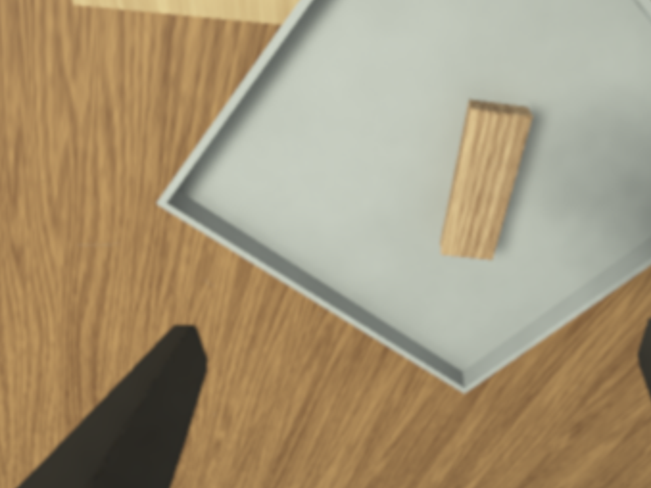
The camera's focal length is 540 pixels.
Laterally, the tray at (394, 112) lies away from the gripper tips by 10 mm left.
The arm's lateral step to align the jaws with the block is 37 mm right.
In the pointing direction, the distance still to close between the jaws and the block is 179 mm.
